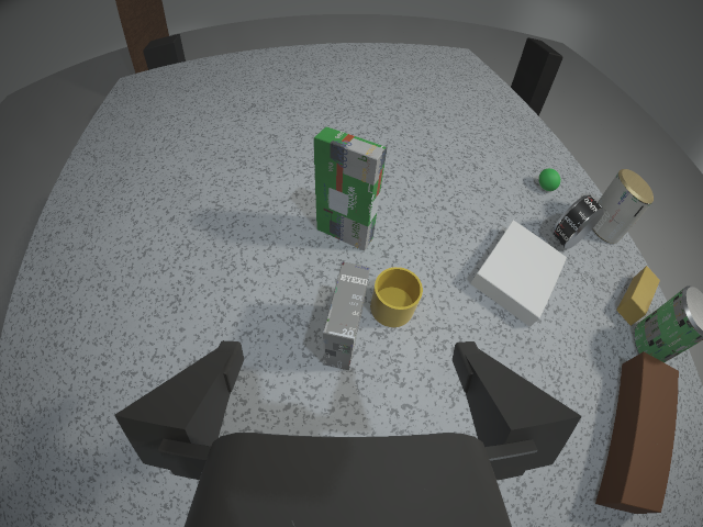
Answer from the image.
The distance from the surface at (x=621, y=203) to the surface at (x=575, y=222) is 114 mm.
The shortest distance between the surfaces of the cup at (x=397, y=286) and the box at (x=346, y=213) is 57 mm.
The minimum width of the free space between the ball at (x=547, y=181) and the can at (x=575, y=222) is 64 mm.
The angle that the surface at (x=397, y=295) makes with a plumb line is 89 deg.
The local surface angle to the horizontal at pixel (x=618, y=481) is 90 deg.
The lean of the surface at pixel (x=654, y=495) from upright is 90 deg.
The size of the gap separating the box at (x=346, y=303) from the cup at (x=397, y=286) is 9 mm.
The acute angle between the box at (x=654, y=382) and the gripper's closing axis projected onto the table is 62 deg.
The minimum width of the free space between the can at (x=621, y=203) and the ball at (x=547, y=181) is 73 mm.
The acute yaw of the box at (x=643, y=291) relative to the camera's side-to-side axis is 37 deg.
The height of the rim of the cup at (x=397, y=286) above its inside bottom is 38 mm.
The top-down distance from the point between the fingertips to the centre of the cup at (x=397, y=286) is 135 mm.
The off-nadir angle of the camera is 34 deg.
